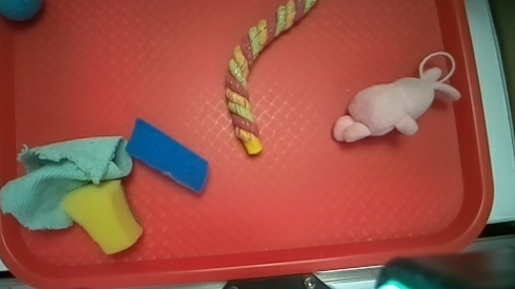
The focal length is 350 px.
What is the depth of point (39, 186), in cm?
28.1
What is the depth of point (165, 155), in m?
0.30
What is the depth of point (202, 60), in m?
0.32
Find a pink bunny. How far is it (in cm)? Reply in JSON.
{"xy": [388, 109], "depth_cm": 28.9}
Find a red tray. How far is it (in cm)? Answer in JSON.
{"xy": [351, 204], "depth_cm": 31.3}
